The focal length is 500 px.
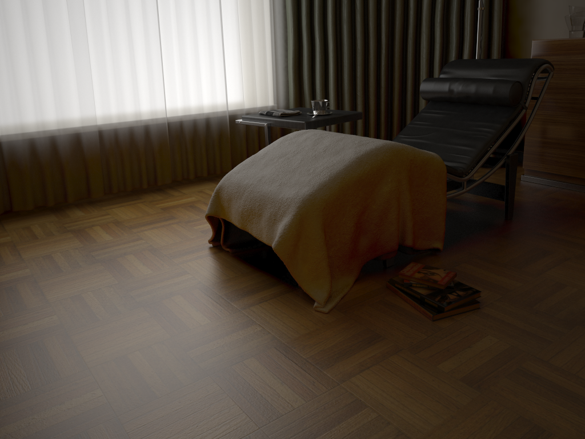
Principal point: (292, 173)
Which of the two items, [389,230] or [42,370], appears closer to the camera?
[42,370]

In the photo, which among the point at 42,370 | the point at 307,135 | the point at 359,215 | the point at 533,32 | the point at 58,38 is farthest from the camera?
the point at 533,32

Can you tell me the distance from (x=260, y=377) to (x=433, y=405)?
18.3 inches

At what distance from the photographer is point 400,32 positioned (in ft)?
11.9

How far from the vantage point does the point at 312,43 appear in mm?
3741

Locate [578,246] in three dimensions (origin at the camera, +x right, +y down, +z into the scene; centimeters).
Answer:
(127, 32, 223)

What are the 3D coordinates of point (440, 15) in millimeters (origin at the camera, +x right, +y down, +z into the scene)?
(1040, -1114, 3540)

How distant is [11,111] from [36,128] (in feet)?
0.52

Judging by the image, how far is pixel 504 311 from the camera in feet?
5.61

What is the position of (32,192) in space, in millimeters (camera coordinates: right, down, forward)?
(-1504, 106, 2916)

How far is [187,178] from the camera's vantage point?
353 centimetres

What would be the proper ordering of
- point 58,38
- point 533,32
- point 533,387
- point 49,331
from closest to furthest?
point 533,387
point 49,331
point 58,38
point 533,32

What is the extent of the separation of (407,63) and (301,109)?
1.03 meters

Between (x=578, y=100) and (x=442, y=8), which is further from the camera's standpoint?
(x=442, y=8)

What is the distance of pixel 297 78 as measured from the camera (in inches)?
150

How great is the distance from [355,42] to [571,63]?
1432 millimetres

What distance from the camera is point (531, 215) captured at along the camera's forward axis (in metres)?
2.65

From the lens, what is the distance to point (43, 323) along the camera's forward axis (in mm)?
1735

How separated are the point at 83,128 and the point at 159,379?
202 cm

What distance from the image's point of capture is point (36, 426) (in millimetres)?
1252

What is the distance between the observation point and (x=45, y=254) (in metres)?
2.35

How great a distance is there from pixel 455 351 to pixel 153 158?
7.90 ft

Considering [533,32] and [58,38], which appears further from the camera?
[533,32]
